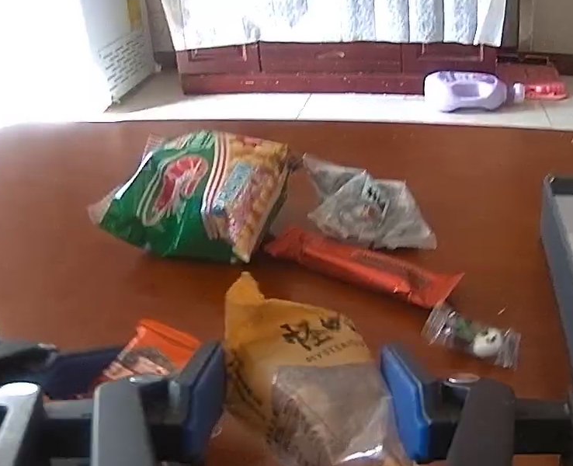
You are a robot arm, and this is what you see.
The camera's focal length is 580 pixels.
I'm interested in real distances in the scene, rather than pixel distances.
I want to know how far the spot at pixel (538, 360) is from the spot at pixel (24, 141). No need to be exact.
58 cm

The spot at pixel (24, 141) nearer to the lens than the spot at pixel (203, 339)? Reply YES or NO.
NO

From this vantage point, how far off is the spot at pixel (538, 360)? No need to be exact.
27 cm

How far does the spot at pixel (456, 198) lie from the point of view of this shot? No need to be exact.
41 cm

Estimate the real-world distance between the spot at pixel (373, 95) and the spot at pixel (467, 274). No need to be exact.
172 cm

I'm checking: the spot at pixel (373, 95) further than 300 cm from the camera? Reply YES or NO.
NO

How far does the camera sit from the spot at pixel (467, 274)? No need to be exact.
33 cm

